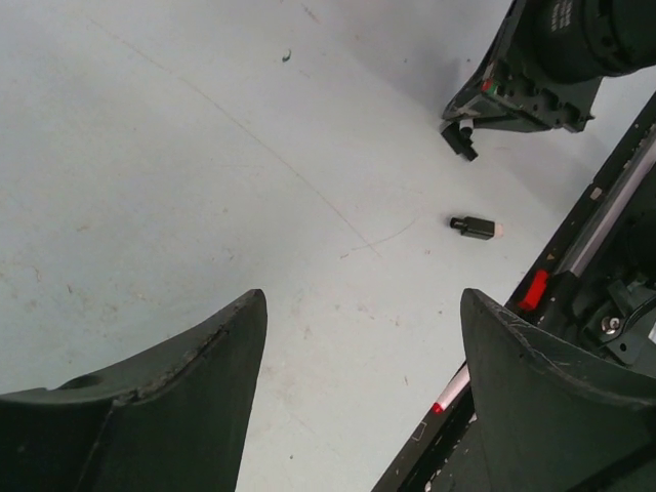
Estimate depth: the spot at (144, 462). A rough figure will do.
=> roughly 7 cm
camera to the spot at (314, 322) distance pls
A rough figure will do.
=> roughly 29 cm
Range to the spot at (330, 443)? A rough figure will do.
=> roughly 28 cm
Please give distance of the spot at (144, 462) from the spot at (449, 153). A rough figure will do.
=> roughly 32 cm
